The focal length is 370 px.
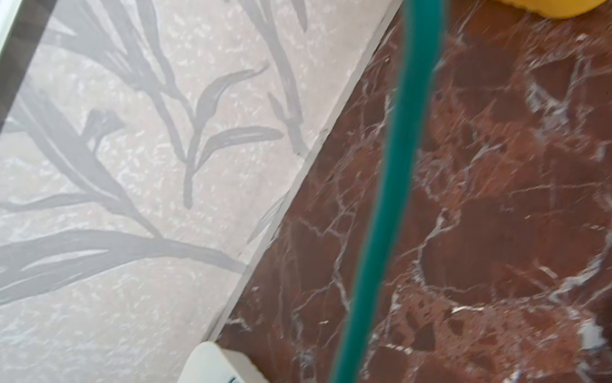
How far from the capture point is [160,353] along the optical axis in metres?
0.569

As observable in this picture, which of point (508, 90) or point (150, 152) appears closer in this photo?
point (508, 90)

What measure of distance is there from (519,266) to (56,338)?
1.813ft

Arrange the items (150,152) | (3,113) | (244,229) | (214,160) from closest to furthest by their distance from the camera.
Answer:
1. (3,113)
2. (150,152)
3. (214,160)
4. (244,229)

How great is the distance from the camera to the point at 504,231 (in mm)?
352

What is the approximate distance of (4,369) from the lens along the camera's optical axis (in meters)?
0.437

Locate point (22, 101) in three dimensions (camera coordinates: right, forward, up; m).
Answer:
(-0.289, 0.366, 0.084)

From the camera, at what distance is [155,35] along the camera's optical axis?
0.419 m

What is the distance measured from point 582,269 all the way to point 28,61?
530 mm

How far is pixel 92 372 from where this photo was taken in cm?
51.1

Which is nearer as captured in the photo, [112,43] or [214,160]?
[112,43]

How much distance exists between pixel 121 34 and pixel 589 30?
46.3 cm

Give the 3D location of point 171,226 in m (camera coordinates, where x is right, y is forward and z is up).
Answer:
(-0.191, 0.506, -0.047)

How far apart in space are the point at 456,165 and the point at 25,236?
0.489 m

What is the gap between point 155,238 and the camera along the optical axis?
1.636ft

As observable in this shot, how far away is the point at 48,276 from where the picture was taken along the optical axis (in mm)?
435

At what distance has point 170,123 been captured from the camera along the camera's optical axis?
18.15 inches

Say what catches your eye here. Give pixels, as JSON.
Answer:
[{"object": "thin dark green flexible cable", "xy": [423, 6]}]
